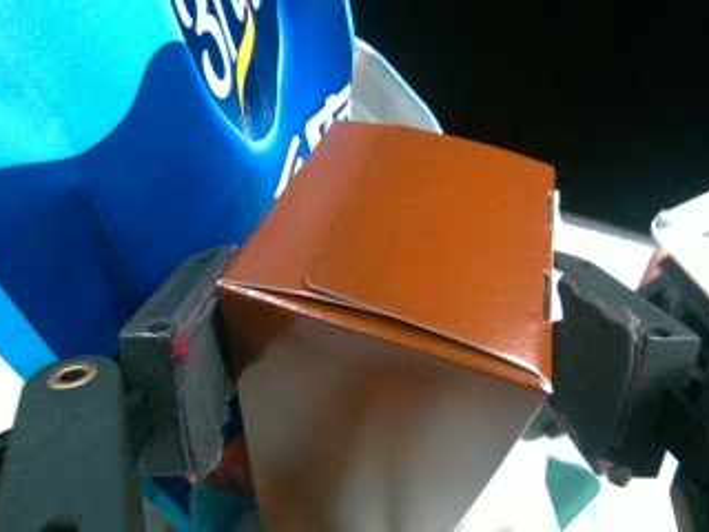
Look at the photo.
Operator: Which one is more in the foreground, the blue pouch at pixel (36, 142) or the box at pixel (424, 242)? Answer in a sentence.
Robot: Looking at the blue pouch at pixel (36, 142) and the box at pixel (424, 242), the camera sits closer to the blue pouch.
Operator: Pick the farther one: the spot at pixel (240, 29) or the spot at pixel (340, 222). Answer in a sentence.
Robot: Between the spot at pixel (240, 29) and the spot at pixel (340, 222), the object deeper in the scene is the spot at pixel (240, 29).
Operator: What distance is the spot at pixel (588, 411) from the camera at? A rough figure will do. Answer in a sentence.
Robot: The z-distance from the camera to the spot at pixel (588, 411) is 85 mm.
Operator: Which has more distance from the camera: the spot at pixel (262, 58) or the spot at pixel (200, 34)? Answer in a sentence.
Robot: Out of the spot at pixel (200, 34) and the spot at pixel (262, 58), the one further from the camera is the spot at pixel (262, 58).
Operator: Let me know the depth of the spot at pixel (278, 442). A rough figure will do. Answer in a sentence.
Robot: The distance between the lens and the spot at pixel (278, 442) is 100 mm.
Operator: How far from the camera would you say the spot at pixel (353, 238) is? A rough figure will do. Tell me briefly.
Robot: The spot at pixel (353, 238) sits 84 mm from the camera.
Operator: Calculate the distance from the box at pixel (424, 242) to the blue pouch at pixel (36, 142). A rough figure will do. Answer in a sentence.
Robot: The segment joining the box at pixel (424, 242) and the blue pouch at pixel (36, 142) has a length of 59 mm.
